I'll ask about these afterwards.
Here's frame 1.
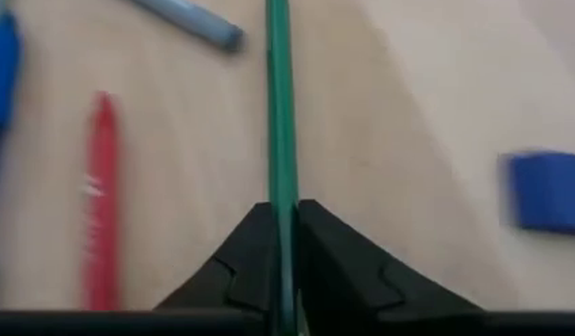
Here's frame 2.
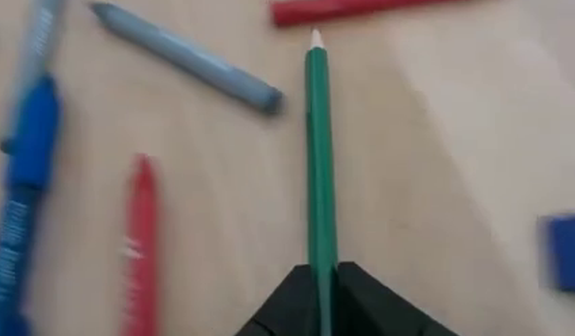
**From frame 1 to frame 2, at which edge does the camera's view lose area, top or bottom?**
bottom

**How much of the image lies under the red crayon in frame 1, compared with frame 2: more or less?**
more

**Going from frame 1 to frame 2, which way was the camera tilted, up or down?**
up

